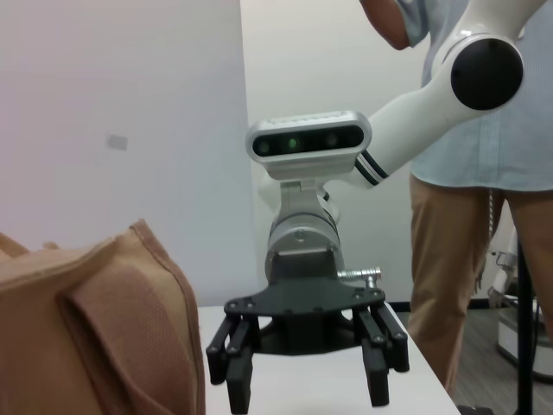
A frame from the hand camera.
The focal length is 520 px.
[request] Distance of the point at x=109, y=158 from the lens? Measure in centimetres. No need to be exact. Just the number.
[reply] 65
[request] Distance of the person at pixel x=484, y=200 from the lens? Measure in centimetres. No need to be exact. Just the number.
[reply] 81
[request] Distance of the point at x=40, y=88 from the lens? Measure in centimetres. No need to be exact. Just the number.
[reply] 63
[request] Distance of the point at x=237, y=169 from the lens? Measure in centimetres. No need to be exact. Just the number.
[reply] 64
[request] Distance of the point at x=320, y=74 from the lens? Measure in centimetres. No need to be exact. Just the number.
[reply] 148
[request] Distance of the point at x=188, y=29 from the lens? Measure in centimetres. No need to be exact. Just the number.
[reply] 61
